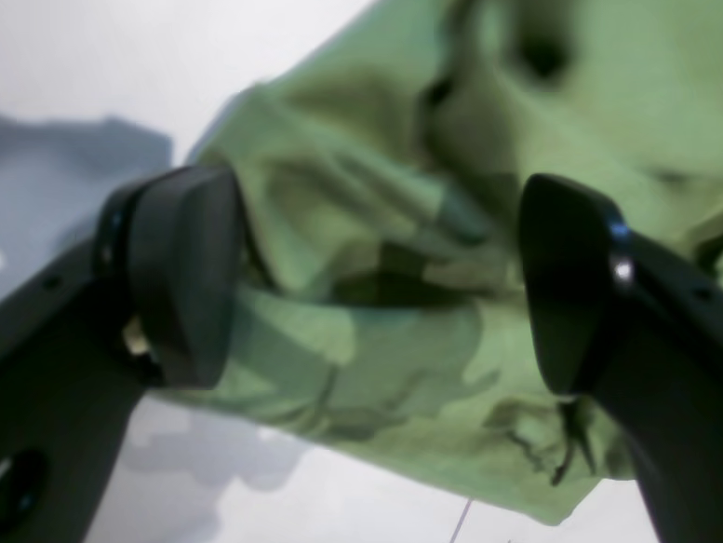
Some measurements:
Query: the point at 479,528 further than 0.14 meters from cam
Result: Yes.
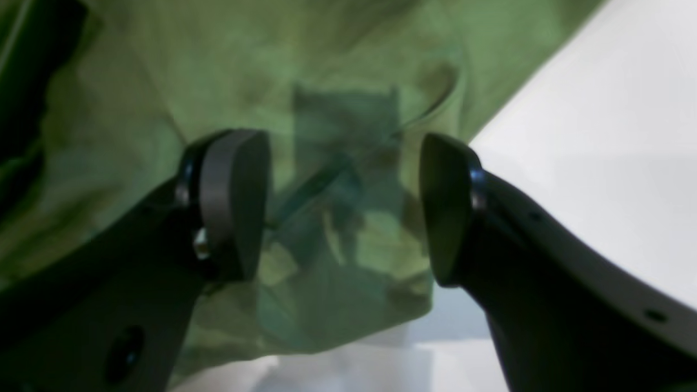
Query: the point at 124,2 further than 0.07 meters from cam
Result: Yes.
